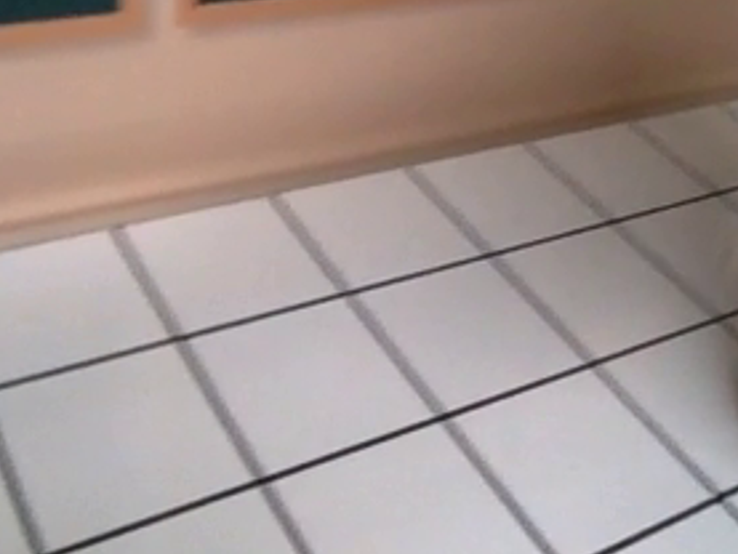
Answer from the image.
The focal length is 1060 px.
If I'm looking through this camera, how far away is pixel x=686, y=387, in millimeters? Close to 572 mm.
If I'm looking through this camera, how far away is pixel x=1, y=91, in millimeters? Close to 569 mm.
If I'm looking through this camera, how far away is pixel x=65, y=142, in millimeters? Close to 608 mm.
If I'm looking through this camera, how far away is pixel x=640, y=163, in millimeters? Close to 749 mm.
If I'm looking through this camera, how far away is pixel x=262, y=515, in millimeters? Close to 473 mm.
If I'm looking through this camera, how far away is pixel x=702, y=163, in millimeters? Close to 761 mm.
